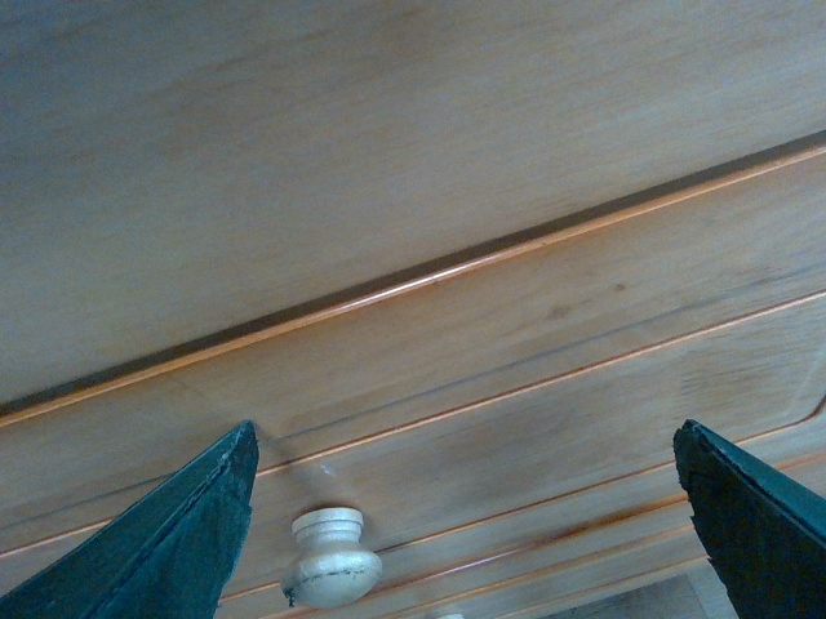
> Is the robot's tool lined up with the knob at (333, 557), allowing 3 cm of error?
no
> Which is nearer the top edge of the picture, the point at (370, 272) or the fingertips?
the point at (370, 272)
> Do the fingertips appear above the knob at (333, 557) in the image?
yes
